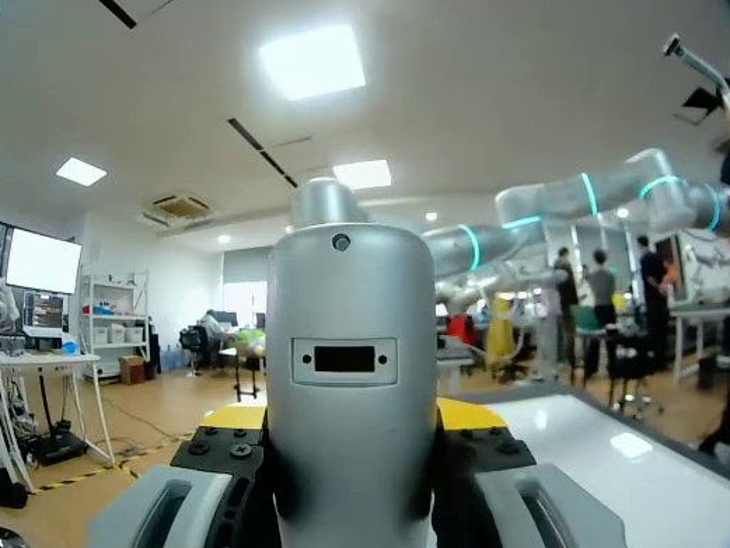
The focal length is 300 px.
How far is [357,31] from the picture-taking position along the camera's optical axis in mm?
1391

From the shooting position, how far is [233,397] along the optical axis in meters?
3.156

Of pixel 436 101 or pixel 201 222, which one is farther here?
pixel 201 222

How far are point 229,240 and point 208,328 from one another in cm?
165.6

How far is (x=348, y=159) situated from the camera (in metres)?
3.018

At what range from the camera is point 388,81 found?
6.210ft

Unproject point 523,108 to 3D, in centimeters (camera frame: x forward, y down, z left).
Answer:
(206.6, -146.7, -141.4)

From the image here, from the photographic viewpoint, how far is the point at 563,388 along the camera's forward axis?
2.064 feet

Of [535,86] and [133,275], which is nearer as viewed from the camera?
[535,86]

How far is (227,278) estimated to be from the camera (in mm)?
5566

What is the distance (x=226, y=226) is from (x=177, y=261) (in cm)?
141.7

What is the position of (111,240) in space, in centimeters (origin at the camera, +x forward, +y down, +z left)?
(337.8, -53.2, 397.3)

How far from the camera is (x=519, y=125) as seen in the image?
2325 millimetres

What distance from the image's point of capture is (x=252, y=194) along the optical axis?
3629 millimetres

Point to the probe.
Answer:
(352, 391)

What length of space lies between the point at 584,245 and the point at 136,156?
6204 mm

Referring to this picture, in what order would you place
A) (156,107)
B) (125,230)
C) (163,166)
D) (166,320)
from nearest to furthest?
(156,107) < (163,166) < (125,230) < (166,320)

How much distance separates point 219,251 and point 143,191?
2.904 meters
